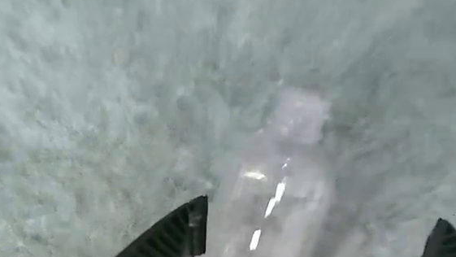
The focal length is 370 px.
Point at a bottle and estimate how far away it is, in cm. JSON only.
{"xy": [269, 209], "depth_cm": 16.3}
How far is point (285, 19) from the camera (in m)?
0.14
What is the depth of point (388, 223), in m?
0.17
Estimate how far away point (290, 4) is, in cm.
13.6
